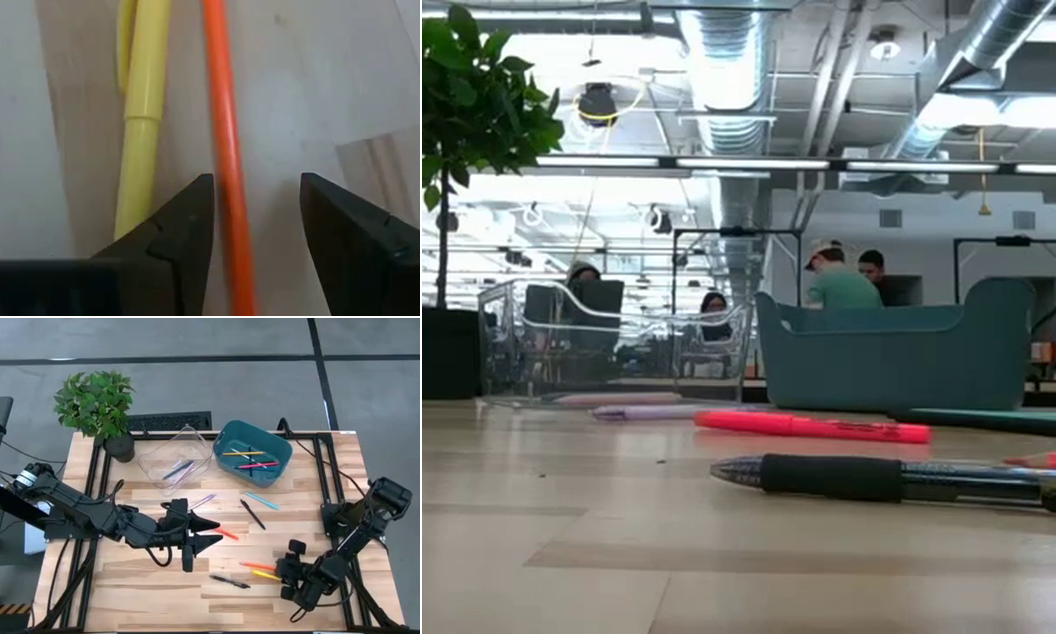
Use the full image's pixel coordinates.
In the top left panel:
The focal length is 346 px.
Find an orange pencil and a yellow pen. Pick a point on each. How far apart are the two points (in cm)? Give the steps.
Orange pencil: at (222, 93), depth ~ 11.6 cm
Yellow pen: at (141, 82), depth ~ 10.8 cm
Difference across the image ~ 2.5 cm
Depth difference = 11.6 - 10.8 = 0.8 cm
Total distance = sqrt(difference across the image**2 + depth difference**2) = sqrt(2.5**2 + 0.8**2) = 2.6 cm
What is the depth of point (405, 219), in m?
0.116
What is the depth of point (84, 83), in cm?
11.4
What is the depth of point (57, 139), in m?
0.109
